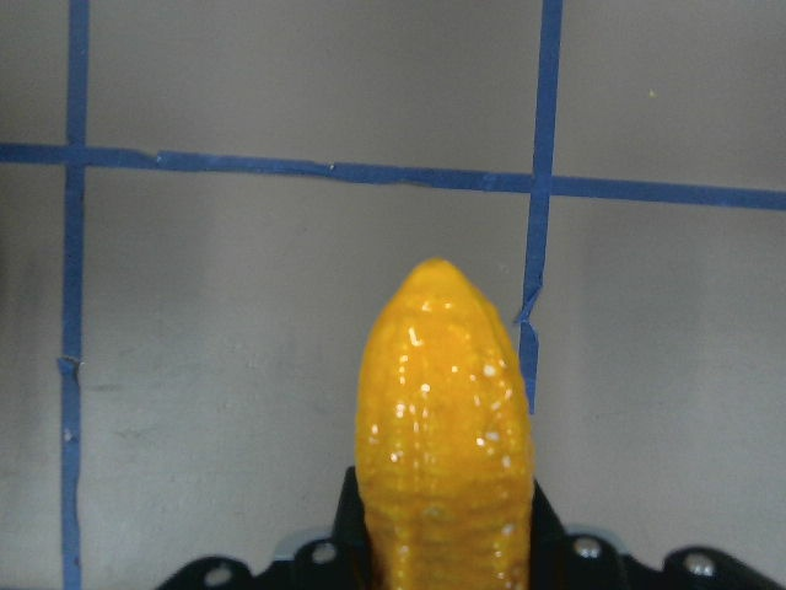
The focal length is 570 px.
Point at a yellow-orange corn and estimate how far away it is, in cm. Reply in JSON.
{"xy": [443, 441], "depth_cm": 12.0}
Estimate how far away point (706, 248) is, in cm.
33.6
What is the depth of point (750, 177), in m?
0.333
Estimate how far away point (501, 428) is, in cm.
12.4
